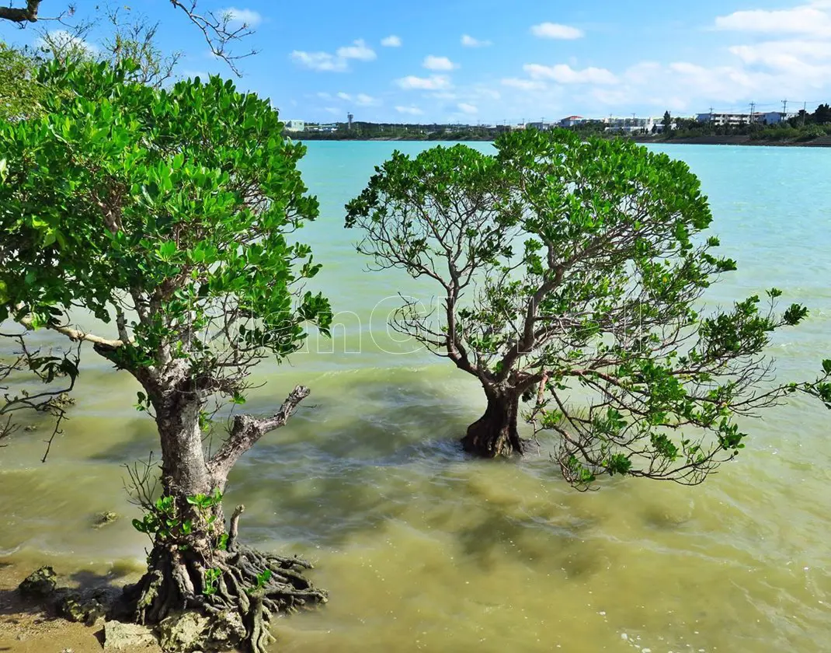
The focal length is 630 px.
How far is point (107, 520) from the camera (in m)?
8.09
